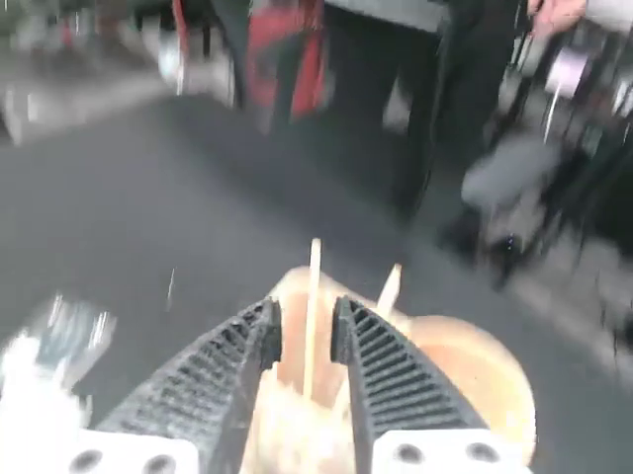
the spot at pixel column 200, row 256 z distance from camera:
45 cm
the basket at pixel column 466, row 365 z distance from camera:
25 cm
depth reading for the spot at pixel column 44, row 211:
47 cm
